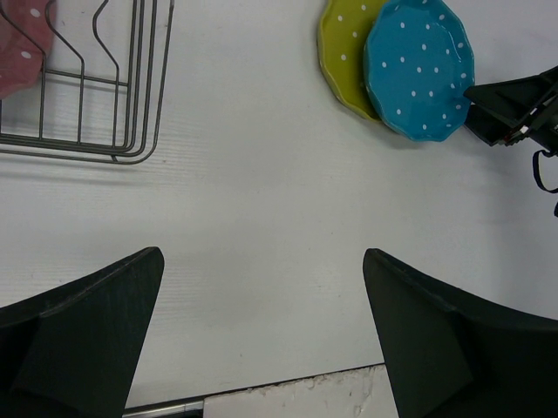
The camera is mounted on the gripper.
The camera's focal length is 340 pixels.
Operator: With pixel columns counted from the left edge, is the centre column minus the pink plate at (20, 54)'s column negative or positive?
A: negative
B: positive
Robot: B
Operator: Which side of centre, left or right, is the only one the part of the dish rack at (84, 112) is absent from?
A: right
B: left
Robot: A
